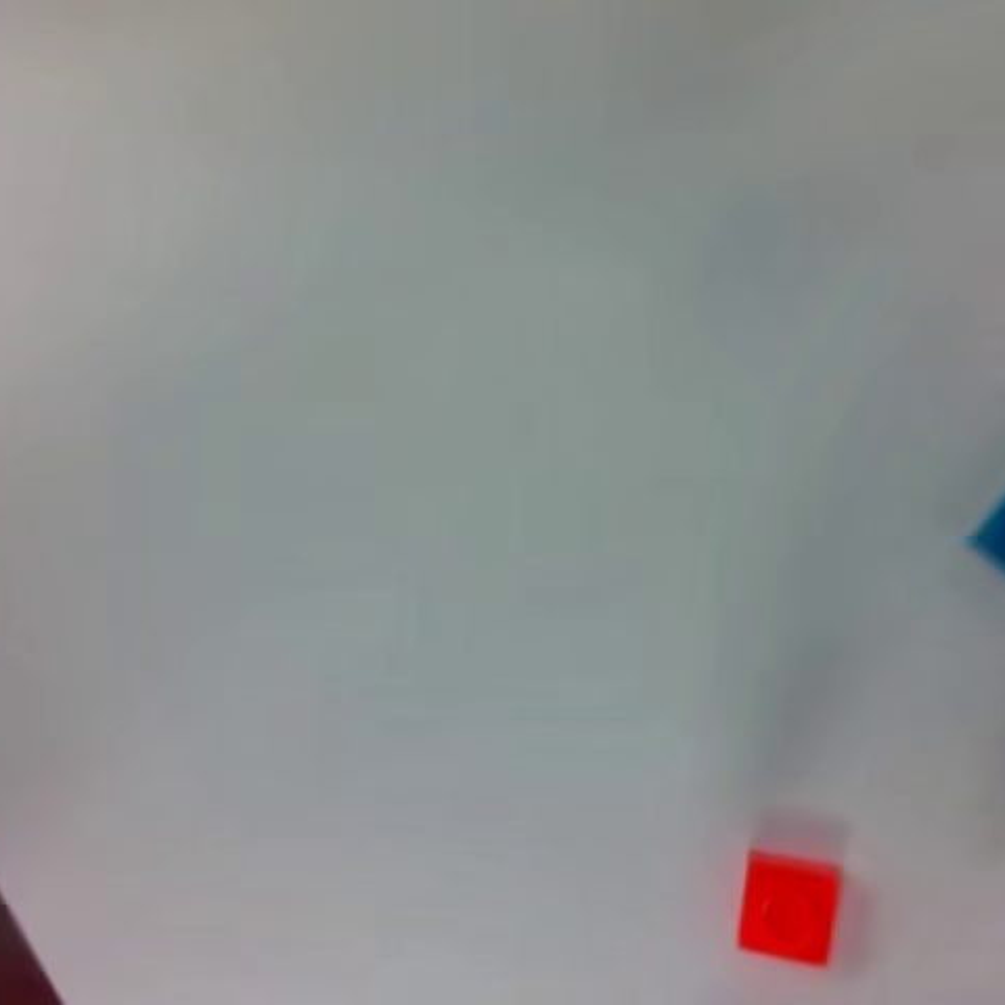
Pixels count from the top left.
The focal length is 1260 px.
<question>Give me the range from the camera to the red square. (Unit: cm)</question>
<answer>~22.3 cm.</answer>
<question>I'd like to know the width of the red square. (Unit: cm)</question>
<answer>~1.6 cm.</answer>
